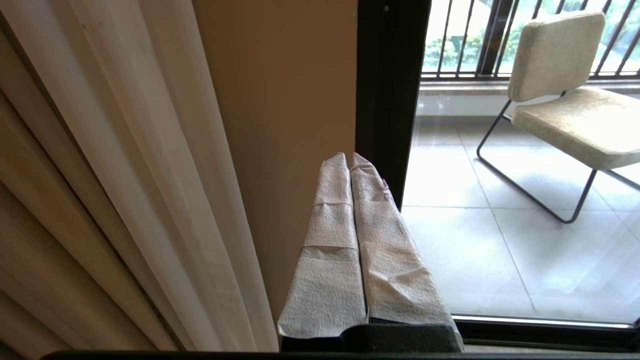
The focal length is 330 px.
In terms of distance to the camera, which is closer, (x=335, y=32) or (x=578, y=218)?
(x=335, y=32)

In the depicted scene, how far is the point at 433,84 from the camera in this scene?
205.0 centimetres

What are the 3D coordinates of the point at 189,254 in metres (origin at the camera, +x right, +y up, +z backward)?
(-0.206, -0.098, -0.502)

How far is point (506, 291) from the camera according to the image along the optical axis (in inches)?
51.64

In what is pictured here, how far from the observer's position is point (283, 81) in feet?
1.53

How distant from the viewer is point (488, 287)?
4.360ft

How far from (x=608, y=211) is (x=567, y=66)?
2.459 ft

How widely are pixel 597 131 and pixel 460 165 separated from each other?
62.2cm

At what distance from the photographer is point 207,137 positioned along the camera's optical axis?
0.42 m

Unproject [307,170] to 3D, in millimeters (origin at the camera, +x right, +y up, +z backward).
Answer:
(-25, 36, -566)

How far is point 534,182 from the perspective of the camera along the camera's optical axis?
174.2 centimetres

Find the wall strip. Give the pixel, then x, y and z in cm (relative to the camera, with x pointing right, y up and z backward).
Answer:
[279,99], at (-6.3, 13.6, -48.4)

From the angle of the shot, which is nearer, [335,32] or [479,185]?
[335,32]

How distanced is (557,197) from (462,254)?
670 mm

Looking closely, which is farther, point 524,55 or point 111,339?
point 524,55

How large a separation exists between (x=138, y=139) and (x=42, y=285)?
298 mm

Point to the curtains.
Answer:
(99,200)

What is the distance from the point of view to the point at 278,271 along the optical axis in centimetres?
76.7

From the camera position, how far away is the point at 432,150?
78.03 inches
